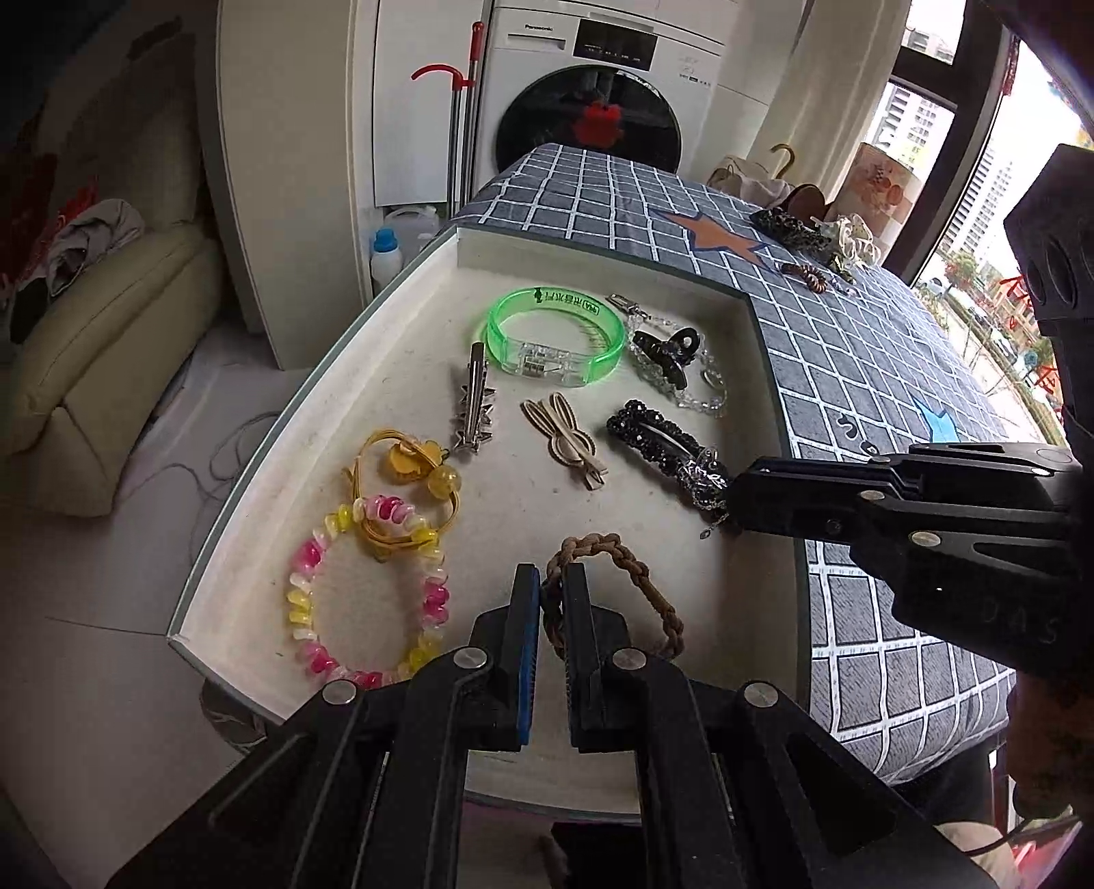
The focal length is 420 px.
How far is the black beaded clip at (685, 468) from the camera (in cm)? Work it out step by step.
True size ≈ 7.4 cm
Opposite edges: (627, 402), (728, 517)
Size in the image = √((728 - 627)² + (517 - 402)²) = 153 px
Depth = focal length × true size / size in the image = 420 × 7.4 / 153 = 20.3 cm
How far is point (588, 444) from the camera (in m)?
0.192
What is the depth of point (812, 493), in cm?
10.0
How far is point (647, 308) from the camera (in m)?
0.270
